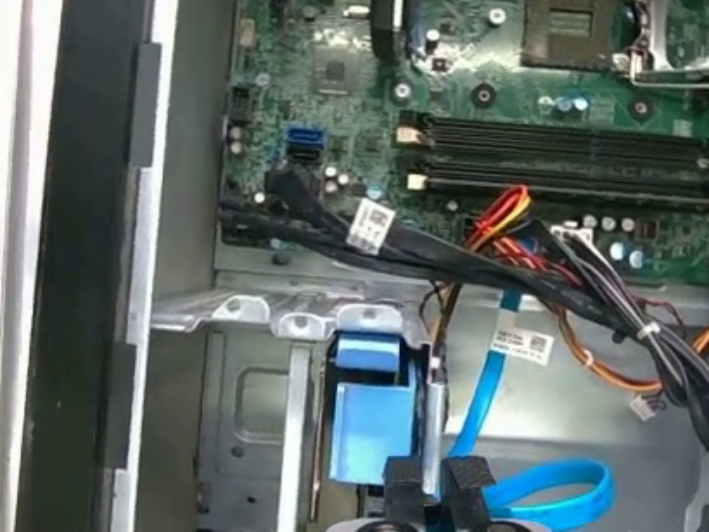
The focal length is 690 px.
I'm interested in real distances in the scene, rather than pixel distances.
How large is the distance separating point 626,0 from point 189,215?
0.225 meters

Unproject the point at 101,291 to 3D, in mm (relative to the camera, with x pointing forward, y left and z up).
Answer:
(171, 62, -6)

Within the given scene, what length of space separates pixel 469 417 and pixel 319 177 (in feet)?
0.417

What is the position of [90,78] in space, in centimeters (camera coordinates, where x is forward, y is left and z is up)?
(16.9, 6.5, 4.6)

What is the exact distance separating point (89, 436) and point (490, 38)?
0.245m

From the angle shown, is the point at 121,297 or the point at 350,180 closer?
the point at 121,297

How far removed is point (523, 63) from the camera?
316 mm

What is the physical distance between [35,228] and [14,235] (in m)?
0.011

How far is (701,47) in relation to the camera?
312 mm

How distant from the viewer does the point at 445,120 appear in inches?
12.30

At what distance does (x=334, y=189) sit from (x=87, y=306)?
16.1 centimetres

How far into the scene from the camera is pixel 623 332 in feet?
0.868

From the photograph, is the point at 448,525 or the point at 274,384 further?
the point at 274,384

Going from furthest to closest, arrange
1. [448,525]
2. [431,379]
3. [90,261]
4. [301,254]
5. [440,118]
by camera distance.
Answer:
[301,254] → [440,118] → [431,379] → [90,261] → [448,525]

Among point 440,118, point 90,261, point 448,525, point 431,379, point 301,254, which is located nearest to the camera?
point 448,525

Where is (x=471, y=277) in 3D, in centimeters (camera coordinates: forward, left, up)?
(25.5, -4.4, -0.4)

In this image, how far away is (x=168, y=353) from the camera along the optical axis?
279mm

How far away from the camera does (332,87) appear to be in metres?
0.321

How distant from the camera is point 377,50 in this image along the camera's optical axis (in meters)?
0.284

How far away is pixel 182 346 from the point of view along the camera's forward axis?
29.9 cm

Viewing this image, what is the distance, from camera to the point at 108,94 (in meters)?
0.169

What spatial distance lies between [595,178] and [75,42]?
0.228m
